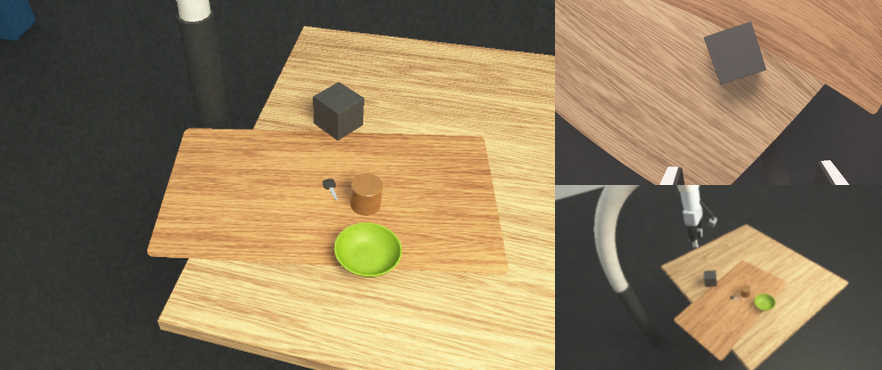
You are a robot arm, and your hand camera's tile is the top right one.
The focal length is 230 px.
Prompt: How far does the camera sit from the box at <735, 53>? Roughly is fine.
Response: 0.31 m

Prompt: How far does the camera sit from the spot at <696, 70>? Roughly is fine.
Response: 0.39 m

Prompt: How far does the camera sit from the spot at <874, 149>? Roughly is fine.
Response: 1.15 m

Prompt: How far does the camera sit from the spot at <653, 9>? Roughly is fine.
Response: 0.37 m

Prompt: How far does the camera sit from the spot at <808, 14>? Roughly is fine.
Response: 0.35 m

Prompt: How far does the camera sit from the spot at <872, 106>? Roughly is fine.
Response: 0.39 m

